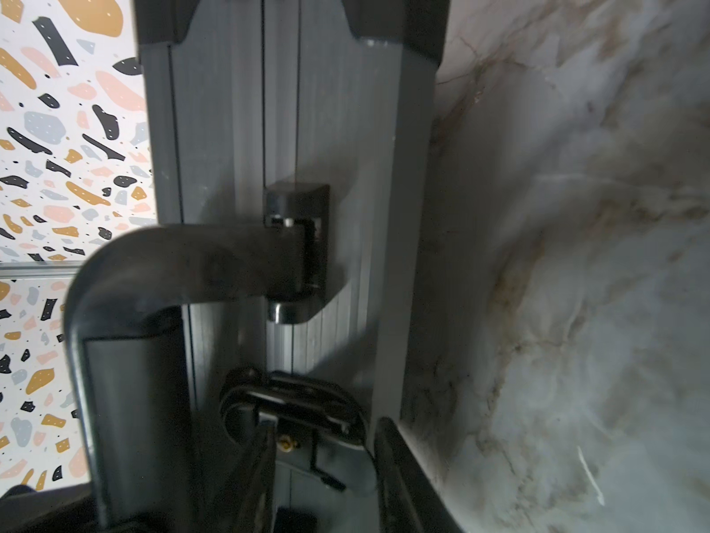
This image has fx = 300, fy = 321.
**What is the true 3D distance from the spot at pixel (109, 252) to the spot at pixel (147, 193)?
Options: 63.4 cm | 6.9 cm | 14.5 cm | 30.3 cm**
63.4 cm

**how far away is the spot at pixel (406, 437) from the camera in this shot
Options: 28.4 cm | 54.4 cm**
28.4 cm

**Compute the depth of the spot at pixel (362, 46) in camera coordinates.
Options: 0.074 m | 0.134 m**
0.074 m

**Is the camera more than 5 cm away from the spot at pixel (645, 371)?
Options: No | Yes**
Yes

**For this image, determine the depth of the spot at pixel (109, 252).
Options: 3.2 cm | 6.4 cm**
6.4 cm

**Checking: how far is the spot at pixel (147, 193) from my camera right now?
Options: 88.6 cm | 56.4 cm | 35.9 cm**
56.4 cm

